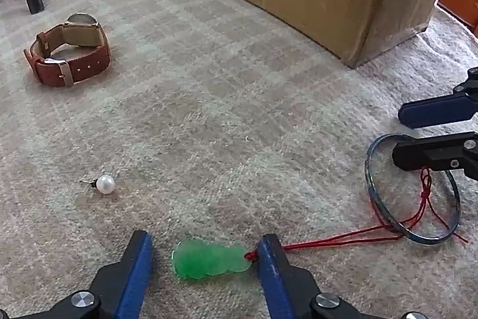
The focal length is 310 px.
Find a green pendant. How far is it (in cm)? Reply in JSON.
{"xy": [196, 259], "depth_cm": 11.7}
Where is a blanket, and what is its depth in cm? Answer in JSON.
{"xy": [230, 129], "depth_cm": 15.9}
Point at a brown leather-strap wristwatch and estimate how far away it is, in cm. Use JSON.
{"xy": [81, 29], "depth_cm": 19.9}
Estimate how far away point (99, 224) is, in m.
0.126
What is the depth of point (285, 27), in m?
0.228
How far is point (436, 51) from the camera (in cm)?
24.6
